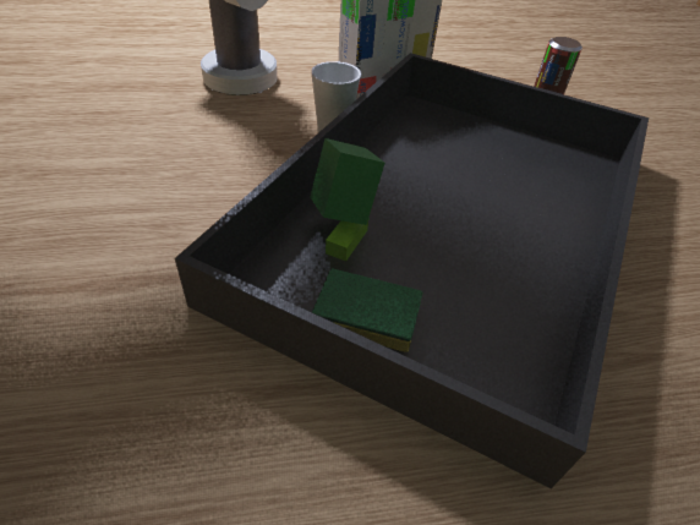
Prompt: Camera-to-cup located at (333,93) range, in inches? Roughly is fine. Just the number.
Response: 29

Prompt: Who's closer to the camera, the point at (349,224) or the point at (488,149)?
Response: point at (349,224)

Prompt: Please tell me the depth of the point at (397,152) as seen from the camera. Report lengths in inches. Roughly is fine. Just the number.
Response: 31

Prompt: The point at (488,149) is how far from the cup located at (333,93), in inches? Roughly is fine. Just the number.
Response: 11

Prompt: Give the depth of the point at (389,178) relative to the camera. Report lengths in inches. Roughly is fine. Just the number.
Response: 29

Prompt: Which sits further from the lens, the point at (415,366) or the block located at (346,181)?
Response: block located at (346,181)

